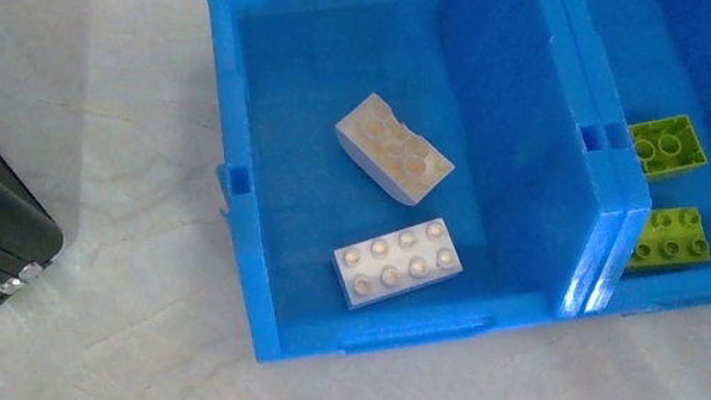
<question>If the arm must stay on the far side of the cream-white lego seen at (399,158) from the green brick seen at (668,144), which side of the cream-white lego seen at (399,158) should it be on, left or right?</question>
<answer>Left</answer>
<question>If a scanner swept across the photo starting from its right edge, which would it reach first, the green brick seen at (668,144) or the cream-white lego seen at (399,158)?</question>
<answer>The green brick</answer>
